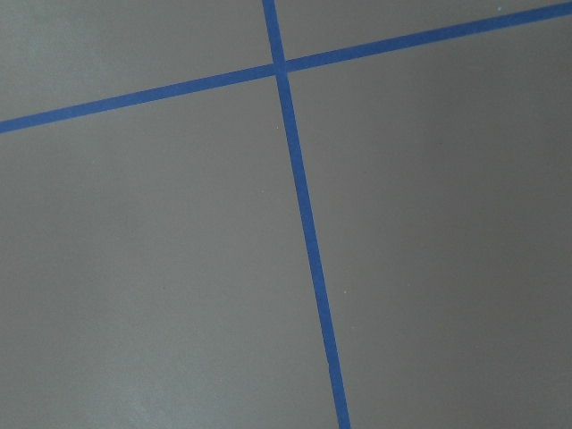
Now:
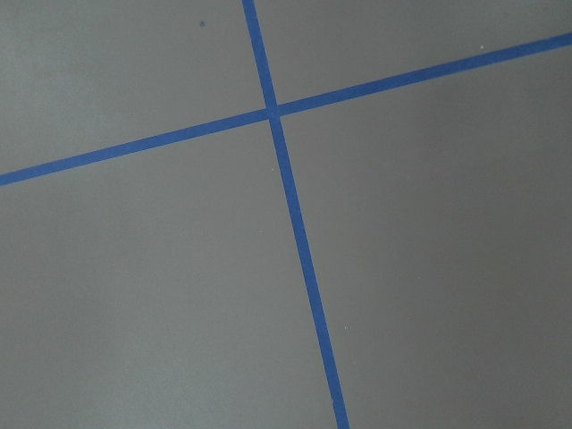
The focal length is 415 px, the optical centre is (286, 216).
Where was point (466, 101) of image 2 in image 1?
[480, 64]
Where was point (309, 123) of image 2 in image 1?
[317, 81]
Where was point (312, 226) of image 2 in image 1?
[316, 188]
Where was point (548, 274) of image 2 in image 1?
[551, 245]
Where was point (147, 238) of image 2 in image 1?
[146, 193]
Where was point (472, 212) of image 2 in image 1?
[479, 179]
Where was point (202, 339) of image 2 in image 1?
[199, 298]
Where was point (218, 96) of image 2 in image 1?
[224, 49]
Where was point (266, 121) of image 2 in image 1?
[273, 77]
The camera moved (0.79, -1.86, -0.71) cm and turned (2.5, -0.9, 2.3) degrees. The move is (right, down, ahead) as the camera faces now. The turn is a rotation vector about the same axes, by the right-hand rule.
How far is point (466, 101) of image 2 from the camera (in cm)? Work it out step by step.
In image 1: (480, 64)
Lens distortion: small
Without the rotation = (480, 64) rotated by (-2.5, 0.9, -2.3) degrees = (479, 76)
Shift in y = 76 - 101 = -25 px
Pixels from centre = 76 - 216 = -140 px
Depth = (focal length × move down - pixels from centre × move ahead) / shift = (415 × (-1.86) - (-140) × (-0.71)) / (-25) = (-771.9 - 99.4) / (-25) = -871.3 / (-25) = 34.9 cm
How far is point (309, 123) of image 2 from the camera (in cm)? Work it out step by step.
In image 1: (317, 81)
Lens distortion: small
Without the rotation = (317, 81) rotated by (-2.5, 0.9, -2.3) degrees = (318, 99)
Shift in y = 99 - 123 = -24 px
Pixels from centre = 99 - 216 = -117 px
Depth = (focal length × move down - pixels from centre × move ahead) / shift = (415 × (-1.86) - (-117) × (-0.71)) / (-24) = (-771.9 - 83.07) / (-24) = -854.97 / (-24) = 35.6 cm
